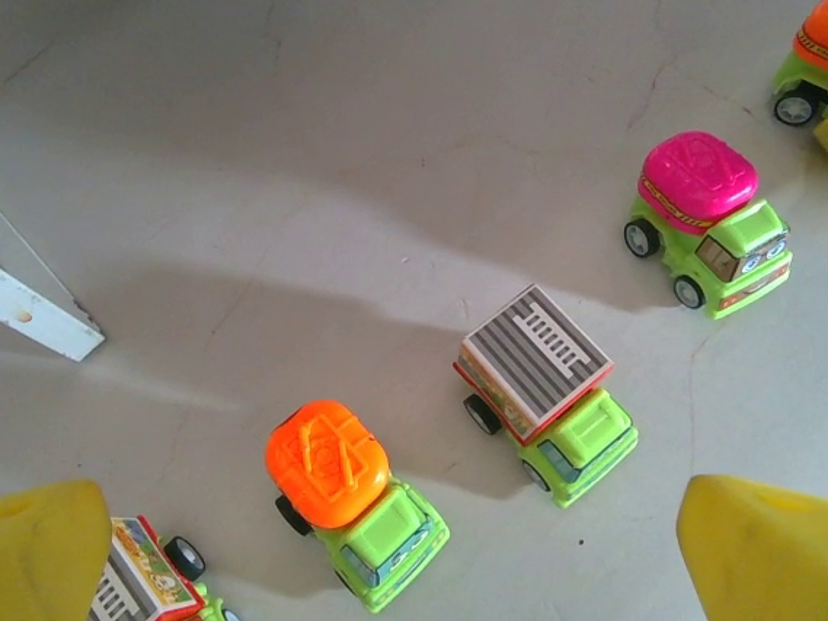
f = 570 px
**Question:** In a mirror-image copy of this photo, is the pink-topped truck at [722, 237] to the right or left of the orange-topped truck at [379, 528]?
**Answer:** left

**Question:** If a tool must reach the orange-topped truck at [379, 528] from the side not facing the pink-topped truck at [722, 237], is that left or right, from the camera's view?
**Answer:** left

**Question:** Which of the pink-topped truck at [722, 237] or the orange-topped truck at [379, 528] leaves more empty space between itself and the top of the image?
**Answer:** the orange-topped truck

